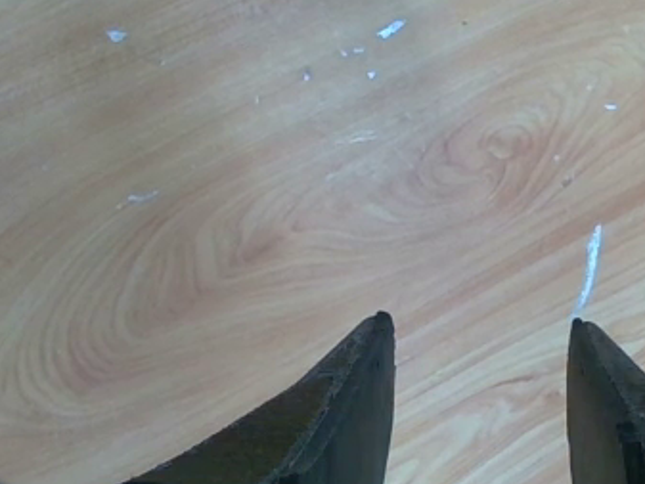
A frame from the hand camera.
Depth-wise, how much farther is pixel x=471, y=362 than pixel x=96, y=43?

My estimate is 5.6 cm.

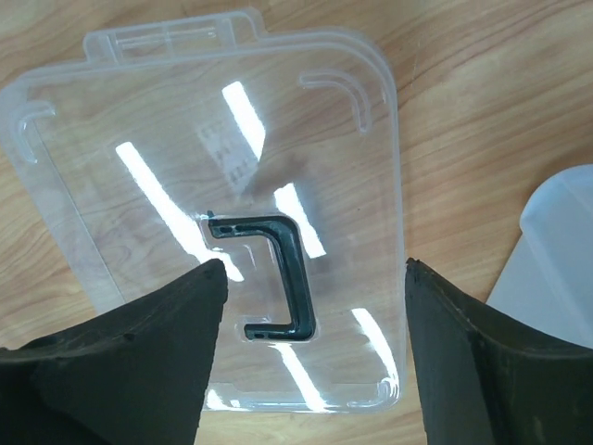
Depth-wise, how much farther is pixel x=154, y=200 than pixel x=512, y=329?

My estimate is 13.2 cm.

